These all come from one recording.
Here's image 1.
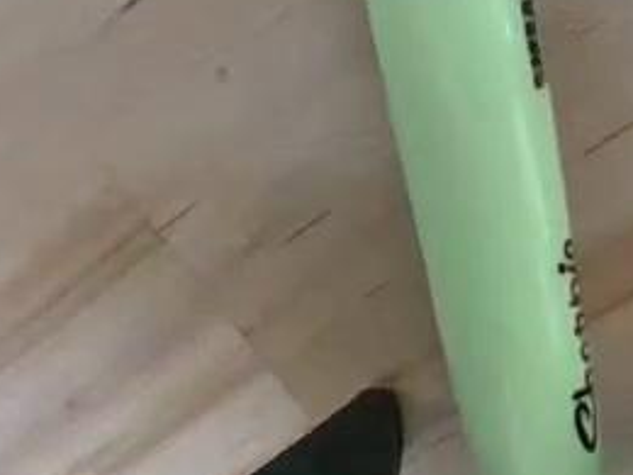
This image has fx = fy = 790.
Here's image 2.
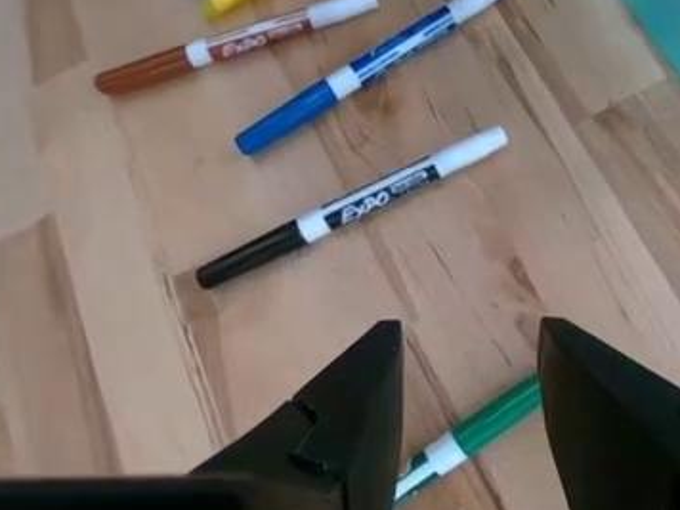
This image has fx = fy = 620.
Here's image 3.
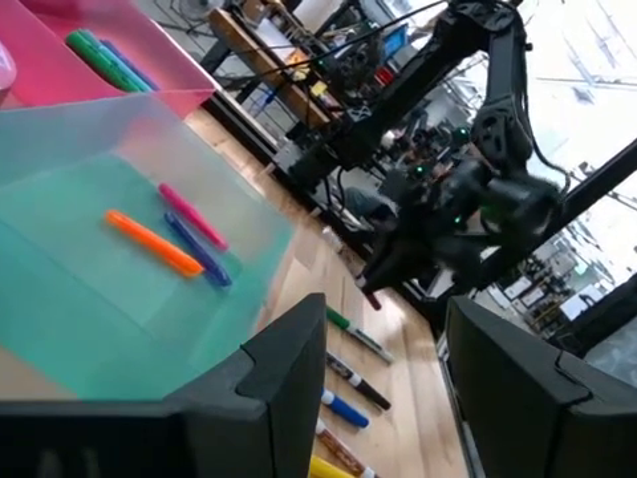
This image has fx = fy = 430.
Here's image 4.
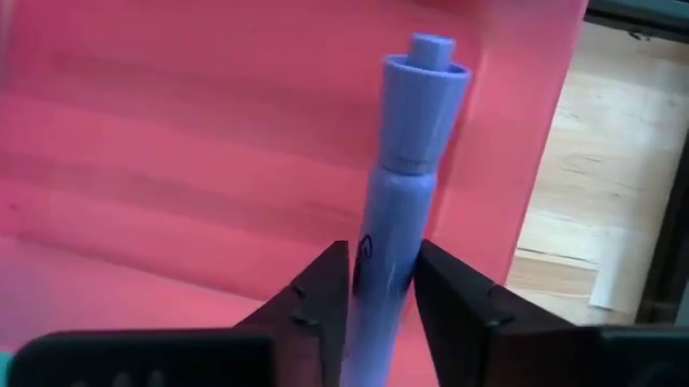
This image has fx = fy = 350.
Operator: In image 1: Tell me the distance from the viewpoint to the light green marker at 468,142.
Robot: 7.2 centimetres
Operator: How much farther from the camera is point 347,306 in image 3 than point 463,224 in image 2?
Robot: 34.0 centimetres
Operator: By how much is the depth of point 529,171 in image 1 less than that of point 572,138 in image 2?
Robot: 16.5 centimetres
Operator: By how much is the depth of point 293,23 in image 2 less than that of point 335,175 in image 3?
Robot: 54.5 centimetres
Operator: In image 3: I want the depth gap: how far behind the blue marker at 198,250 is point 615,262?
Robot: 343.4 centimetres
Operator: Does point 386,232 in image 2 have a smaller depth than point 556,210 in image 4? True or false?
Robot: false
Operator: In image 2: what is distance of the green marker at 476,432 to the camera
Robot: 21.3 centimetres
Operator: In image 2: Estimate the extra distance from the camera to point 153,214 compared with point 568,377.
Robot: 19.8 centimetres
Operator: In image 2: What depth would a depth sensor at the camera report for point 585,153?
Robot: 23.3 centimetres
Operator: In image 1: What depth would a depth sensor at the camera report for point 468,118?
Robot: 7.1 centimetres
